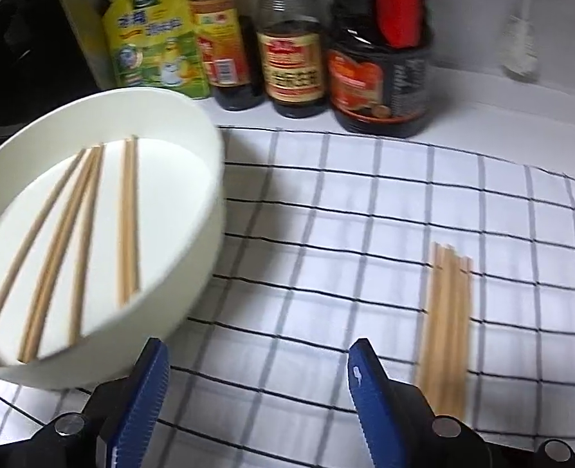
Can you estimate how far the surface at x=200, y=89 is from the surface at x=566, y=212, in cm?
41.7 cm.
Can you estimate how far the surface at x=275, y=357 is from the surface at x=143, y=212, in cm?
16.3 cm.
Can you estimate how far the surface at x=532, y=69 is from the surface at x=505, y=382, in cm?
32.7 cm.
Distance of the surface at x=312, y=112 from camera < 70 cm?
Yep.
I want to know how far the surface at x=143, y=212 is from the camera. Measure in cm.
31.5 cm.
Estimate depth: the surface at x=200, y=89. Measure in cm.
45.3 cm.
